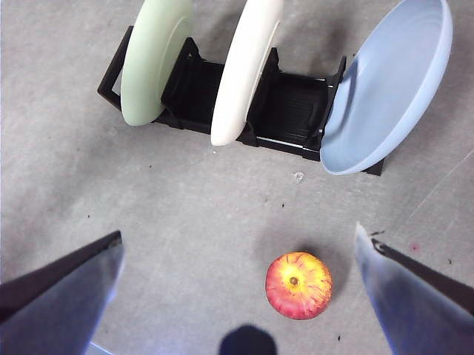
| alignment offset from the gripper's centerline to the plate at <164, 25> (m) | 0.089 left, 0.095 up |
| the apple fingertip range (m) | 0.053 |
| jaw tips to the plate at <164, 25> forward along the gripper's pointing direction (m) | 0.302 |
